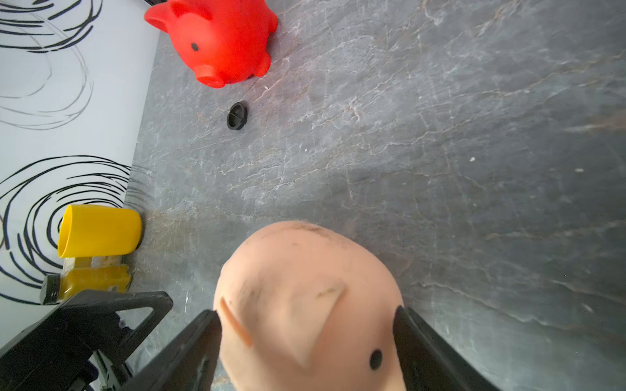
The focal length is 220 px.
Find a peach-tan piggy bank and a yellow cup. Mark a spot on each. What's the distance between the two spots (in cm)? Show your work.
Peach-tan piggy bank: pixel (307, 302), depth: about 9.6 cm
Yellow cup: pixel (101, 231), depth: about 36.4 cm
Gap in the image plane: about 34.2 cm
Depth gap = 36.4 - 9.6 = 26.8 cm
Distance = sqrt(gap in the image plane^2 + depth gap^2) = sqrt(34.2^2 + 26.8^2) = 43.4 cm
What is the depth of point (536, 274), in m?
0.121
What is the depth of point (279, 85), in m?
0.259
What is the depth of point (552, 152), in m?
0.124
